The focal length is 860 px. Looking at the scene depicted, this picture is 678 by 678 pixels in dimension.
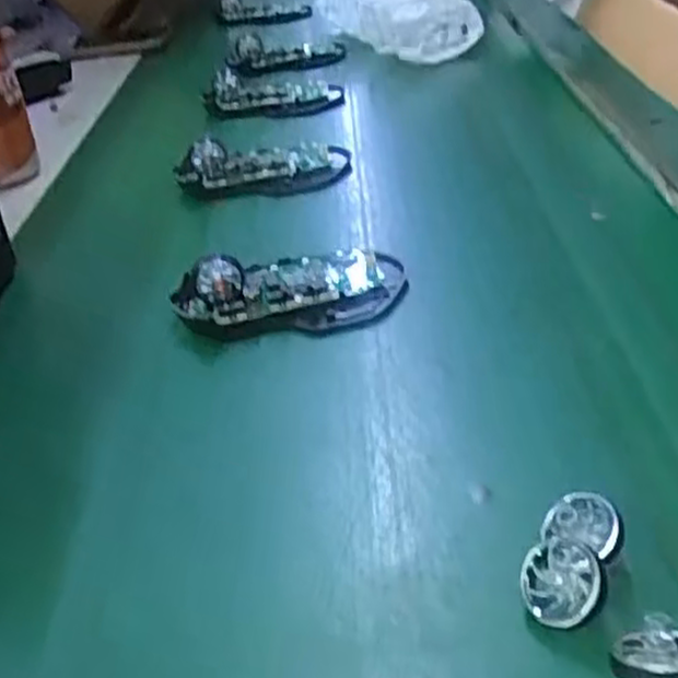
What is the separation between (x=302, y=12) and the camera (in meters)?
1.145

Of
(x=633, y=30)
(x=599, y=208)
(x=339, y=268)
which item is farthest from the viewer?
(x=633, y=30)

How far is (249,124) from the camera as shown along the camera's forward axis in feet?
2.362

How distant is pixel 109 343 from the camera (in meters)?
0.442

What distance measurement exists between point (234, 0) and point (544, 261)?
32.86 inches

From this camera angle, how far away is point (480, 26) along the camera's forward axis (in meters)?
0.833

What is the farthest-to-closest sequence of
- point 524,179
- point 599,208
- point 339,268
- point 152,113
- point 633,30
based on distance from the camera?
1. point 633,30
2. point 152,113
3. point 524,179
4. point 599,208
5. point 339,268

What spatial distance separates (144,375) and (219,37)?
89.3 cm

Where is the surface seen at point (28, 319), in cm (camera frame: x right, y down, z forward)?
(-18.1, -1.1, 50.1)

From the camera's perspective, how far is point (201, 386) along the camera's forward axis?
0.401 meters

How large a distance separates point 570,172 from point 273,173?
0.646 feet

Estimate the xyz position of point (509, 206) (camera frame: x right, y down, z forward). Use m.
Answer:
(0.105, -0.082, 0.527)

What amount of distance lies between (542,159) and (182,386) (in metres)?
0.303

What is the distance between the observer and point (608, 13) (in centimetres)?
90.2

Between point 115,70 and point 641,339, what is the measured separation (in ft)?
2.591

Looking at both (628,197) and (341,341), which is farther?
(628,197)

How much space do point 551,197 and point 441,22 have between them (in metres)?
0.402

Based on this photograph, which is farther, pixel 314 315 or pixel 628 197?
pixel 628 197

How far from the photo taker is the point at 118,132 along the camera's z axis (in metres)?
0.743

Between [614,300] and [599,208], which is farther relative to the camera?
[599,208]

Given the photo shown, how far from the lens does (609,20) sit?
90.4cm

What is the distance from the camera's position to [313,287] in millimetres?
425

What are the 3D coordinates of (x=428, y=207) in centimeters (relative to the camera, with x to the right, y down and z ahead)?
(5.5, -8.2, 52.8)
